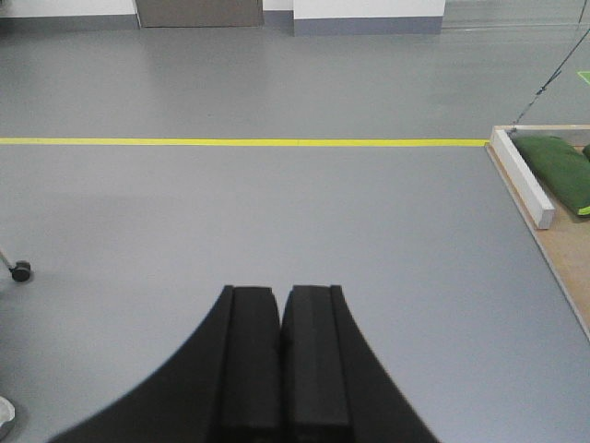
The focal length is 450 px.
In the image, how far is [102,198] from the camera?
5.516 ft

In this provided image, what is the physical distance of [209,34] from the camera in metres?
3.27

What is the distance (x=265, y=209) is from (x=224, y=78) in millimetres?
1272

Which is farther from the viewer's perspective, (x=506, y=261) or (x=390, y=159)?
(x=390, y=159)

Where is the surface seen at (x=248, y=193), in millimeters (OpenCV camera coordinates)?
(-133, -20, 1661)

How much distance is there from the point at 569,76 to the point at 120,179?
2.20m

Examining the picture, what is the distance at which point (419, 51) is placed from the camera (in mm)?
2739

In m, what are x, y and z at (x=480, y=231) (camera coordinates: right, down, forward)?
(0.608, 0.101, 1.423)

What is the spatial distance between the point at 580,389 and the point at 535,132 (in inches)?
40.61

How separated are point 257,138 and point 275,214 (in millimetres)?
553

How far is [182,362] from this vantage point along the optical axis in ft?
0.31

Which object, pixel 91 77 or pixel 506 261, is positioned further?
pixel 91 77

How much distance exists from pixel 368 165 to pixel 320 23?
165.2 centimetres

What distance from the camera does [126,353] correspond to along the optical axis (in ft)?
3.74

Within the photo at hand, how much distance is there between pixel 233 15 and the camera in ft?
10.94

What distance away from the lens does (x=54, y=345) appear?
1171mm

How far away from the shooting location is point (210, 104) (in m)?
2.31

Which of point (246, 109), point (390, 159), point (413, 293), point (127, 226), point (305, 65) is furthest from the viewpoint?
point (305, 65)

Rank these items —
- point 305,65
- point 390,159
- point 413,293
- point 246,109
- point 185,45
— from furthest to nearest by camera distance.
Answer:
1. point 185,45
2. point 305,65
3. point 246,109
4. point 390,159
5. point 413,293

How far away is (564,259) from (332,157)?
0.87 meters

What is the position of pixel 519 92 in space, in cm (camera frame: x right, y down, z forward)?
(112.0, -50.5, 219.7)

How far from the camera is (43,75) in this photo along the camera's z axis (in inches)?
110.19
